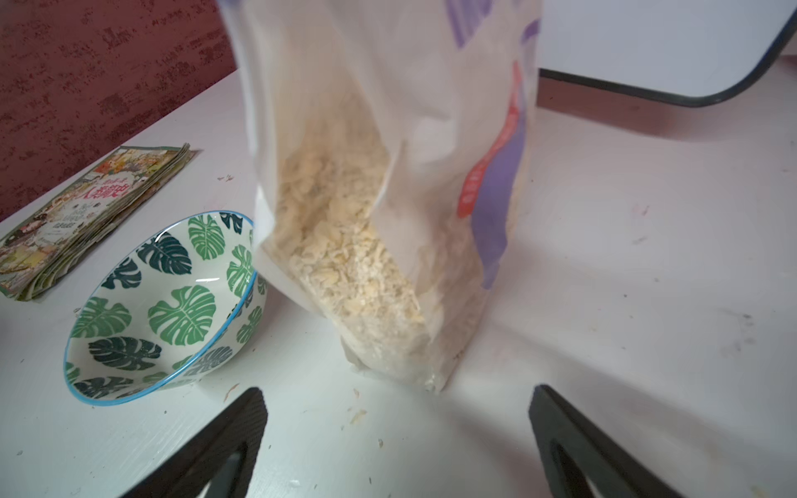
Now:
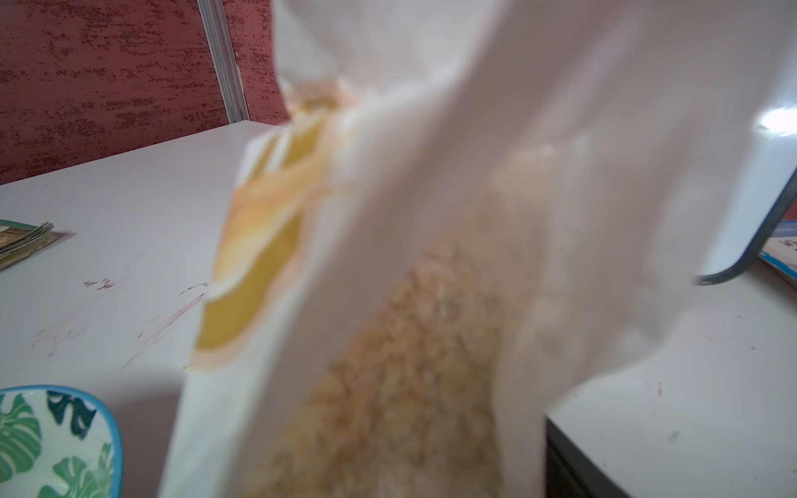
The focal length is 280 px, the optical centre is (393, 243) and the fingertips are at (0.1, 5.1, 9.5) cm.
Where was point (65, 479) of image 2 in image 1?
[238, 258]
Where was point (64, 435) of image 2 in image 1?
[232, 233]
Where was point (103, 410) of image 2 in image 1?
[245, 217]
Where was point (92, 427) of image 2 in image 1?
[243, 226]
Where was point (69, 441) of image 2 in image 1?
[235, 236]
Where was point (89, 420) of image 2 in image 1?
[241, 223]
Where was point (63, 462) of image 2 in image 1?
[235, 249]
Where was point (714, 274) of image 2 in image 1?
[726, 90]
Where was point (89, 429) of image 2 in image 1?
[242, 228]
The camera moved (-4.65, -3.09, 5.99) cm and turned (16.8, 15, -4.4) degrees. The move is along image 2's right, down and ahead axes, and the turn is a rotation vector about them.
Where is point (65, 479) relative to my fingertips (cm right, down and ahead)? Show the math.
In image 1: (238, 258)
Lens distortion: small, but non-square pixels can throw off triangulation
Estimated depth ~ 11.2 cm
Right of the camera ~ -13.1 cm
Down from the camera ~ 8.8 cm
From the fingertips = (right, down, depth) - fingertips = (-13.1, 8.8, 11.2) - (0.1, 5.1, 9.5) = (-13.2, 3.7, 1.7) cm
Is that point where the fingertips would close? no
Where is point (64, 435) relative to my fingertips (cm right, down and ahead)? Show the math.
In image 1: (232, 233)
Lens distortion: small, but non-square pixels can throw off triangulation
Estimated depth ~ 10.8 cm
Right of the camera ~ -12.7 cm
Down from the camera ~ 6.9 cm
From the fingertips = (right, down, depth) - fingertips = (-12.7, 6.9, 10.8) - (0.1, 5.1, 9.5) = (-12.8, 1.8, 1.3) cm
Is that point where the fingertips would close? no
